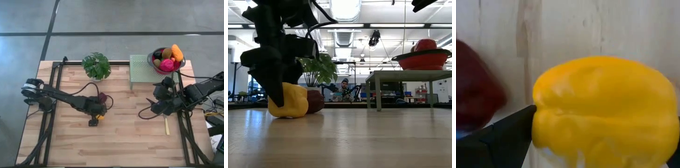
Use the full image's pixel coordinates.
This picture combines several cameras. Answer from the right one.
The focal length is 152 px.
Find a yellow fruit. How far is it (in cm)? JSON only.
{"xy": [604, 112], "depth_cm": 6.8}
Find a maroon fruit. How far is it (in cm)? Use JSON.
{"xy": [459, 84], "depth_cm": 9.7}
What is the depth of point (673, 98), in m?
0.069
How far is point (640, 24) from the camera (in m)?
0.127
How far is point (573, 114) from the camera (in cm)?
7.1
